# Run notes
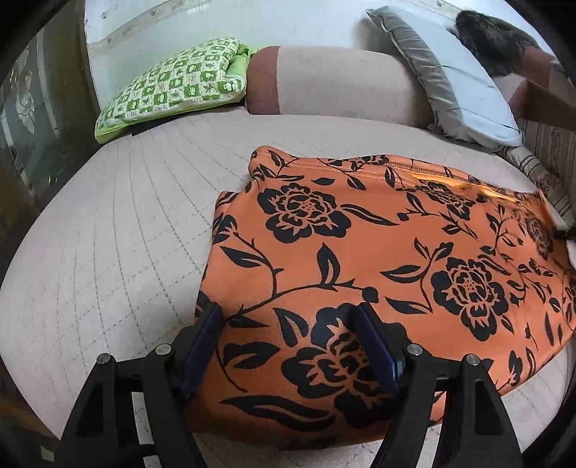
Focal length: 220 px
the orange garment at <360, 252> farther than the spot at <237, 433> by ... 7 cm.
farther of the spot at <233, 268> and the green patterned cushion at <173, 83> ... The green patterned cushion at <173, 83>.
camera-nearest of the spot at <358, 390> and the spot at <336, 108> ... The spot at <358, 390>.
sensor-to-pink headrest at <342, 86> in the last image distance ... 46 cm.
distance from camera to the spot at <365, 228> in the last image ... 17 cm.
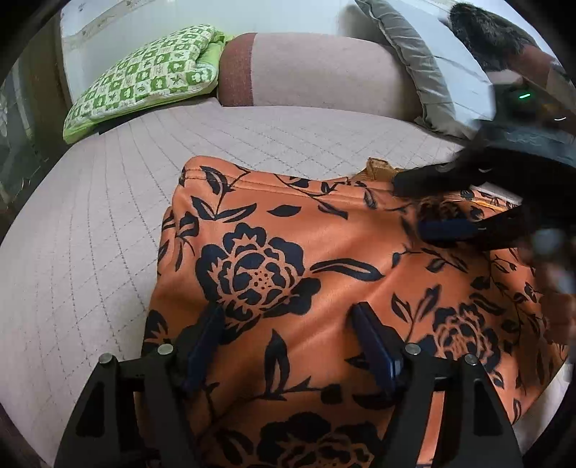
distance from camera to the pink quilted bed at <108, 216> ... 21 cm.
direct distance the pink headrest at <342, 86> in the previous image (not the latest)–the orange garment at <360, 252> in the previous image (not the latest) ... 53 cm.
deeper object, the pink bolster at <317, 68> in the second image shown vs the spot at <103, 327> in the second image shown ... The pink bolster at <317, 68> in the second image shown.
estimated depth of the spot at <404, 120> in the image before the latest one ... 48 cm.
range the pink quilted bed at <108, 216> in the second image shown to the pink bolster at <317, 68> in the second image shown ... 52 cm.
